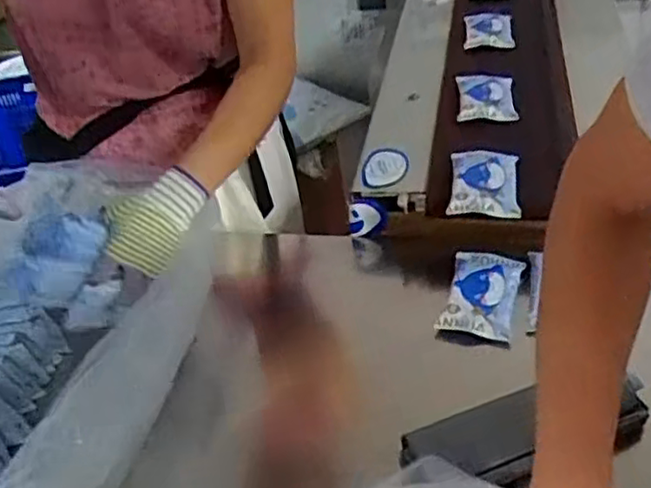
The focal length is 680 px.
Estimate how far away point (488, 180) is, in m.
0.874
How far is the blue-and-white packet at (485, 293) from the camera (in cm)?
83.5
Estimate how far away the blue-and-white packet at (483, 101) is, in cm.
107.5
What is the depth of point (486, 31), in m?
1.283
